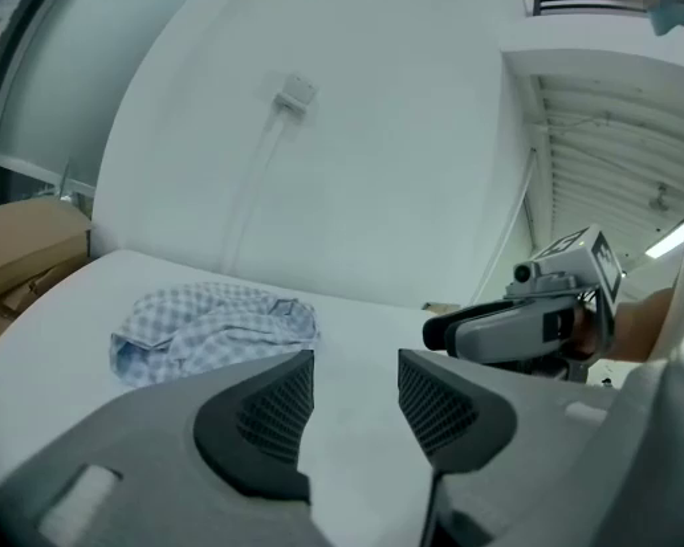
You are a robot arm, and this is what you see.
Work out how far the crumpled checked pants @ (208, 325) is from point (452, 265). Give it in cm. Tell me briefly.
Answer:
Best guess: 125.9 cm.
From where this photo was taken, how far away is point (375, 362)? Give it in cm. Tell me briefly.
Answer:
Close to 40.2 cm.
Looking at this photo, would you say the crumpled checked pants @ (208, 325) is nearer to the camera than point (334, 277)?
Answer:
yep
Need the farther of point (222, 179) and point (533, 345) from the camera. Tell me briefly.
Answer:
I think point (222, 179).
